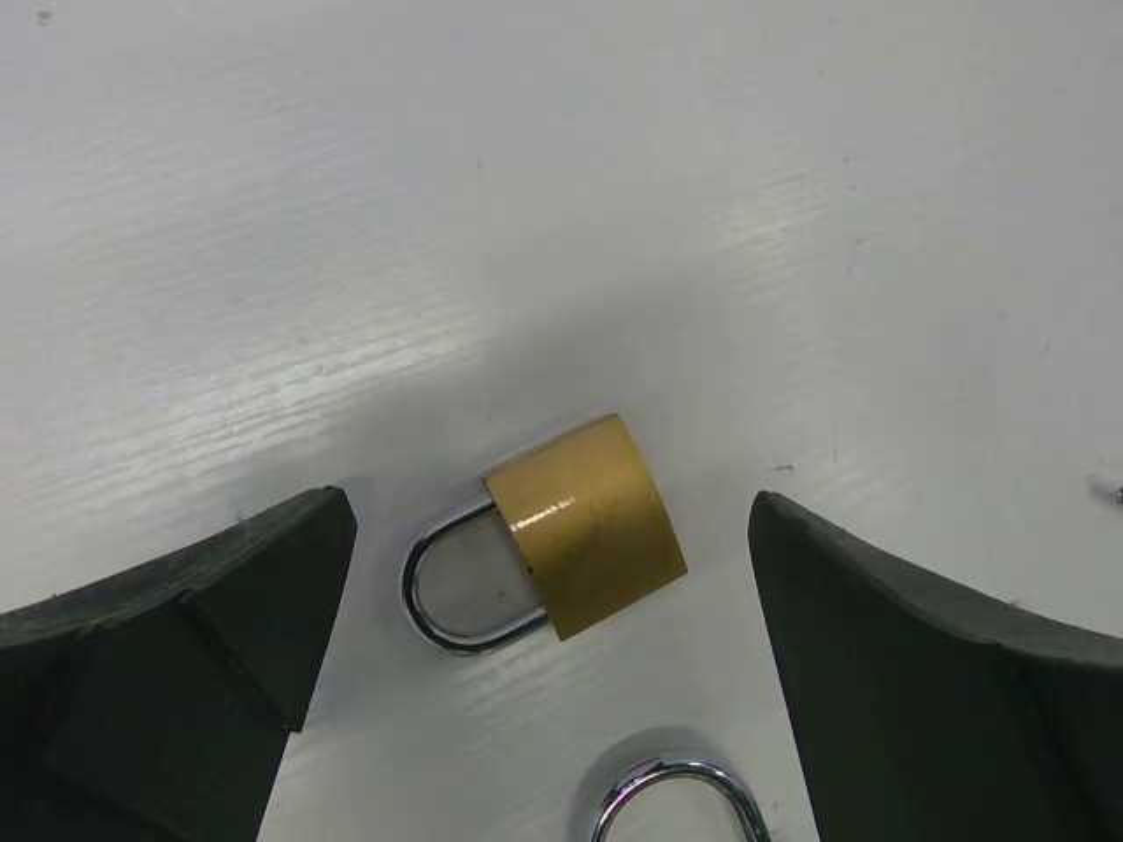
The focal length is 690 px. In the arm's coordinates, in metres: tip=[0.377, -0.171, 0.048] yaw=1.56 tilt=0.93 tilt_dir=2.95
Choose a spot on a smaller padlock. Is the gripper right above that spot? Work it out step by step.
Smaller padlock: at (579, 504)
Going straight down, the gripper lands at: (529, 493)
Error right in the picture ≈ 0.013 m
Error up in the picture ≈ -0.002 m
Picture right, in the arm's axes = (cos(yaw), sin(yaw)) = (cos(1.56), sin(1.56)) = (0.011, 1.000)
Picture up, in the arm's axes = (-sin(yaw), cos(yaw)) = (-1.000, 0.011)
Move = error right · picture right + error up · picture up = 0.013 · (0.011, 1.000) + (-0.002) · (-1.000, 0.011) = (0.002, 0.013) m
Target = tip + move = (0.377, -0.171) + (0.002, 0.013) = (0.379, -0.158) m
Distance to move = √(0.002² + 0.013²) = 0.013 m
Lined up (within 0.02 m)? 0.013 < 0.02, so yes
